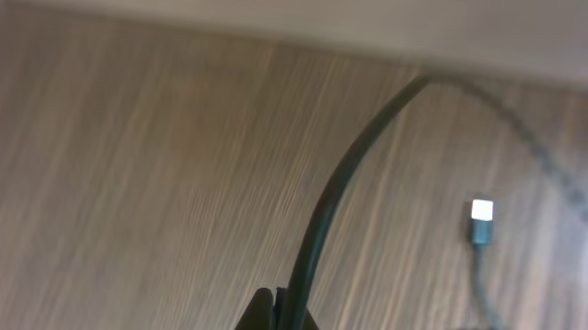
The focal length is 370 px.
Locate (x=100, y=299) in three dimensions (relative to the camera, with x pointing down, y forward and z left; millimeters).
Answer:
(124, 327, 177)

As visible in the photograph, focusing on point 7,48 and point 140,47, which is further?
point 7,48

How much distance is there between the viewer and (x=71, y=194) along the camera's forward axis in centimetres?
36.0

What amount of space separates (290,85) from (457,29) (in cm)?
13.5

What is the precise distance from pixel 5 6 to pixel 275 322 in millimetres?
560

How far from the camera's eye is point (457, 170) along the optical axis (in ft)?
0.907

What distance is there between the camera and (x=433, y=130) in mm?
287

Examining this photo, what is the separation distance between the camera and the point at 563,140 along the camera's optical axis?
0.866ft

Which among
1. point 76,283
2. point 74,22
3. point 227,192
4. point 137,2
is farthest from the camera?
point 74,22

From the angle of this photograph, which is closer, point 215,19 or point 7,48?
point 215,19

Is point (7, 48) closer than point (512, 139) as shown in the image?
No

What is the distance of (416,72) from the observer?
29.7 centimetres

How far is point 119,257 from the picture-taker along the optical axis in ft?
1.087

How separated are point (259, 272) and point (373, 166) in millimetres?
124

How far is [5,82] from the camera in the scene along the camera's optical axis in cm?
41.8

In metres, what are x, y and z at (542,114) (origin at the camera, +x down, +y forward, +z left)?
(-0.036, 0.271, -0.178)

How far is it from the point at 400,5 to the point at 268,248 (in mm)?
202

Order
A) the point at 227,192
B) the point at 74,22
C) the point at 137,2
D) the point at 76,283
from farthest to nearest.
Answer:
the point at 74,22
the point at 137,2
the point at 76,283
the point at 227,192

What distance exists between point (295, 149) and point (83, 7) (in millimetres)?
307

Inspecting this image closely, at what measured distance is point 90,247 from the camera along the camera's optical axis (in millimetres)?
341

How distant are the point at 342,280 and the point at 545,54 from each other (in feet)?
0.681

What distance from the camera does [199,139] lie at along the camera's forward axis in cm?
33.5

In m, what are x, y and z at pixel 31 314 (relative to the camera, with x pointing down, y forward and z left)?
(0.146, 0.344, 0.256)
